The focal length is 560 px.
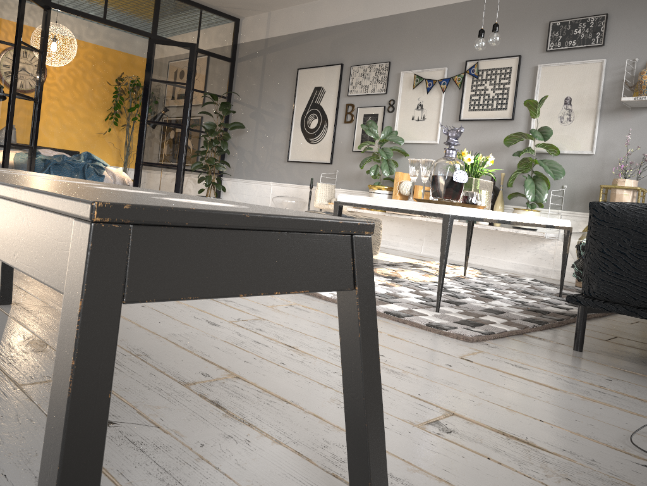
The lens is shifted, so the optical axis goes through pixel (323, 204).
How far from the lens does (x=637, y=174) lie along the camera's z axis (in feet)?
14.2

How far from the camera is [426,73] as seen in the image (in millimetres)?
5952

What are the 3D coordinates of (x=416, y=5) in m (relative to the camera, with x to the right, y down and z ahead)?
(1.02, -2.18, 6.13)

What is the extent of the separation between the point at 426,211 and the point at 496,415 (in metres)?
1.35

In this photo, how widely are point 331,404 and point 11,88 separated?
595 cm

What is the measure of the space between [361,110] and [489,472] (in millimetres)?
5739

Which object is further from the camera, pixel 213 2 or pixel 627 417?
pixel 213 2

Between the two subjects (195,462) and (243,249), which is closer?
(243,249)

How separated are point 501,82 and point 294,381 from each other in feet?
15.0

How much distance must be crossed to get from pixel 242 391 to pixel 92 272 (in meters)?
0.94

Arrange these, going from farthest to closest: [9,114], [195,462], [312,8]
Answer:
1. [312,8]
2. [9,114]
3. [195,462]

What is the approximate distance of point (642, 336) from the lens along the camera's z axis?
2.61m

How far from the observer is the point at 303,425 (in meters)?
1.18

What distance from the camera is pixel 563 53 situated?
16.3 feet

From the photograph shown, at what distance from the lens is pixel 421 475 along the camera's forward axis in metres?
1.02

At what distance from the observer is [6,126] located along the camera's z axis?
5942 millimetres

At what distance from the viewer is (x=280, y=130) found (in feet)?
24.9

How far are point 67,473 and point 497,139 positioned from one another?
17.4ft

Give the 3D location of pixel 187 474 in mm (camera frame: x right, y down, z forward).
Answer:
(-226, 446, 927)

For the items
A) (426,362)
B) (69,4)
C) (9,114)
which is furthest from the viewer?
(69,4)

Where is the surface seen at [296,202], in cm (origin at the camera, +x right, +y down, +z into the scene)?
(-33, -3, 679)

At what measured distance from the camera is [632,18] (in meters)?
4.59

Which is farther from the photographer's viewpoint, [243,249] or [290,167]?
[290,167]
